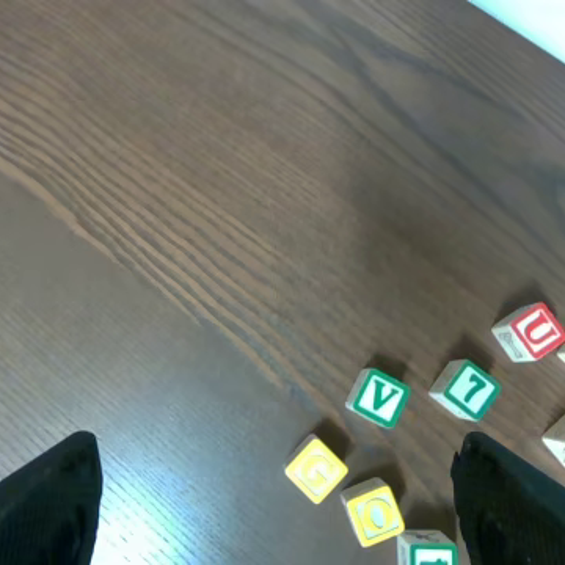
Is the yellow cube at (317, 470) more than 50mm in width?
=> no
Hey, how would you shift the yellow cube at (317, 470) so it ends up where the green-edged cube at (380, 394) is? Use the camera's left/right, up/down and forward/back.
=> right 42mm; up 46mm; forward 9mm
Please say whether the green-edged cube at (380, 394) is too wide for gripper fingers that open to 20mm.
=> yes
